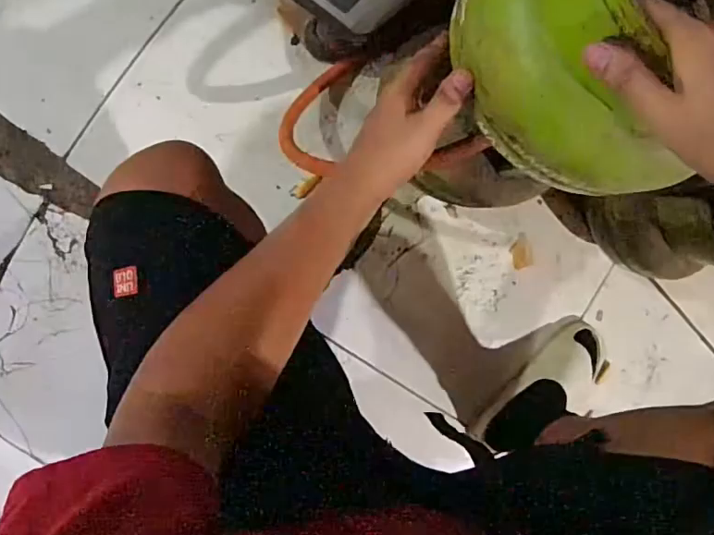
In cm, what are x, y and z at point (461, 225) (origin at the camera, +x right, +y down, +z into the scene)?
(15.7, -6.3, 84.5)

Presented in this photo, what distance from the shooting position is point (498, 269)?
868 millimetres

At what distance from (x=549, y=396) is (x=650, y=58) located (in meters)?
0.683

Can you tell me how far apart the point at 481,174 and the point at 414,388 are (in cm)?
35.2

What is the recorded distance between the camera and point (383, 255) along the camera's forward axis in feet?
2.703

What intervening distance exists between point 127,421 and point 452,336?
60.8 centimetres

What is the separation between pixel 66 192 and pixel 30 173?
0.061 m

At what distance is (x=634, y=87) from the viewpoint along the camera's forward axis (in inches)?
10.44

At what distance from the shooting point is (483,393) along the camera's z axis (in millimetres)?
887

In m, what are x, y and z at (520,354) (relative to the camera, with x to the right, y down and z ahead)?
(0.265, 0.140, 0.893)

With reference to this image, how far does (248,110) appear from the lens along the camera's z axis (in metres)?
0.735

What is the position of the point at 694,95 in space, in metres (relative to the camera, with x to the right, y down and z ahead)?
(0.168, -0.087, 0.239)

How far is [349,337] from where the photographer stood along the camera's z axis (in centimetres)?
80.0

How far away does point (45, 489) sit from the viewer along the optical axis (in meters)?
0.253

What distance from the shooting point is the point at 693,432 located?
1.607ft

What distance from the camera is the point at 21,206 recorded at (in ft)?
2.221
